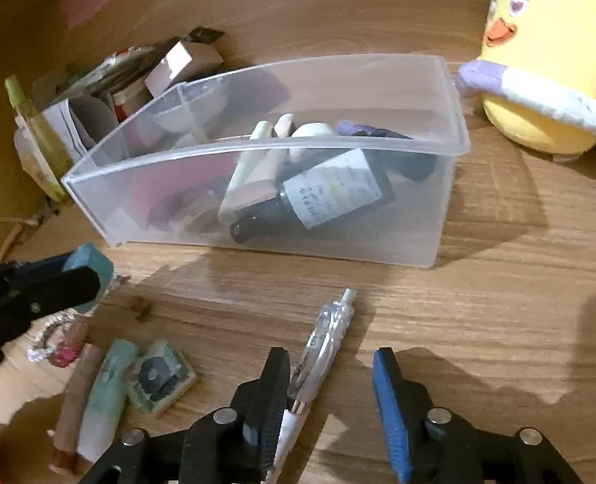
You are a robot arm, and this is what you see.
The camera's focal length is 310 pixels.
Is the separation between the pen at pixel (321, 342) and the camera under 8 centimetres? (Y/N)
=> N
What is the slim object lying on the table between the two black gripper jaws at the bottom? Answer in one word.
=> Pen
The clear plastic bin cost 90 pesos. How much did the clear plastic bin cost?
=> The clear plastic bin cost 90 pesos.
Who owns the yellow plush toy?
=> The photo can't show who owns the toy.
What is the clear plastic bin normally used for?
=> Storing small items
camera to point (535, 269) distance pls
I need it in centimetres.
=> 13.2
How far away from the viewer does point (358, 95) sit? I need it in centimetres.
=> 24.3
